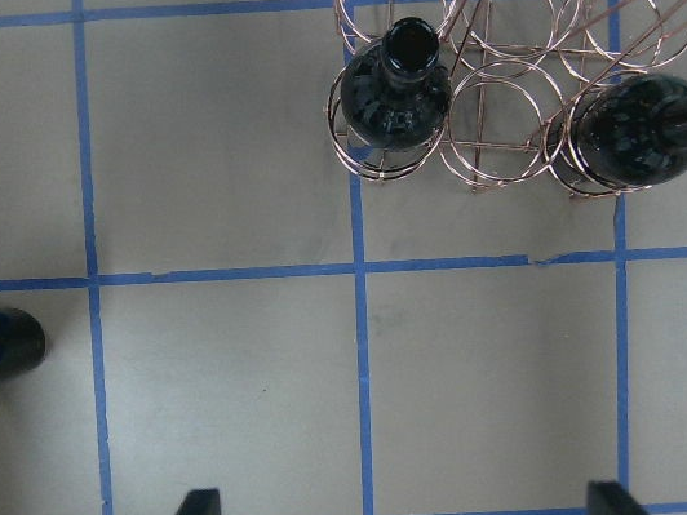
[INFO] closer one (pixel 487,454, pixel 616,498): pixel 616,498
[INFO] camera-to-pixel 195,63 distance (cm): 55
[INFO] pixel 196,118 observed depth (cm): 55
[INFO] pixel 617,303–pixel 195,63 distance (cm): 44
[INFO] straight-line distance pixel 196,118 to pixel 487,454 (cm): 41
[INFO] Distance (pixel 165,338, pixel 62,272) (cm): 11
